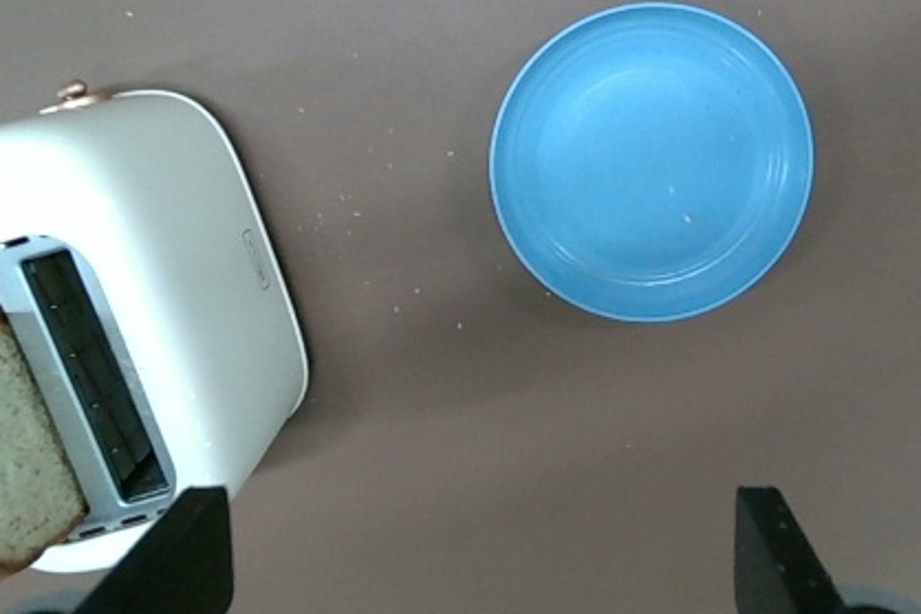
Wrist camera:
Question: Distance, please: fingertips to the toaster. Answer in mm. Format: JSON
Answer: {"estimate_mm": 297}

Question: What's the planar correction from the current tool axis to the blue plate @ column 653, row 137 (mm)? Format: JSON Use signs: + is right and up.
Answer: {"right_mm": 81, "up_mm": 56}

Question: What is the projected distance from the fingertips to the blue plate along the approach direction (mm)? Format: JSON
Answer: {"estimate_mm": 381}

